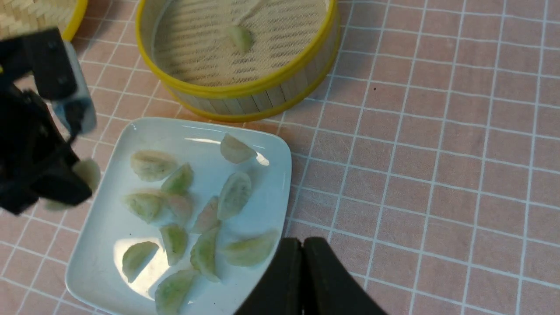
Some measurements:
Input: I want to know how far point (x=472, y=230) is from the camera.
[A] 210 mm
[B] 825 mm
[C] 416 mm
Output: C
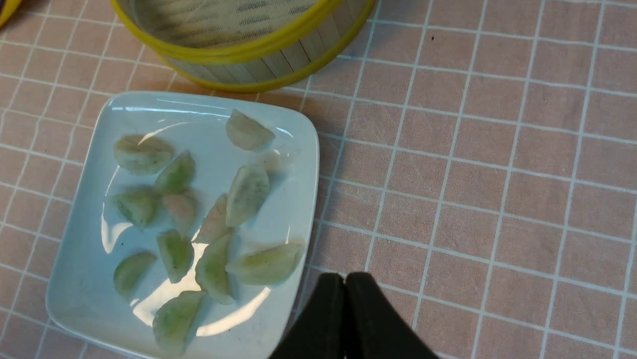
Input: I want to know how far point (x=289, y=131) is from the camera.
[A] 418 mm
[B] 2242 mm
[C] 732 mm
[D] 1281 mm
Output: A
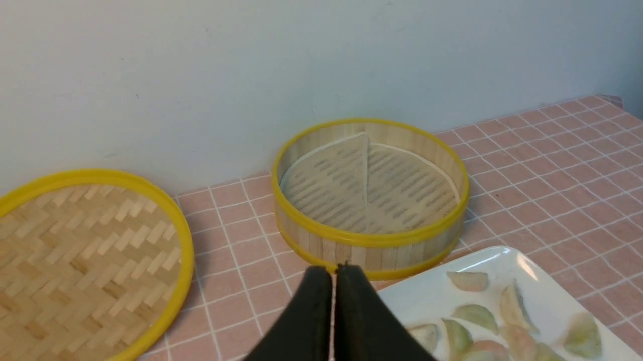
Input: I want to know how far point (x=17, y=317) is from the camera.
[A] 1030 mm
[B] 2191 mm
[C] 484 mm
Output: C
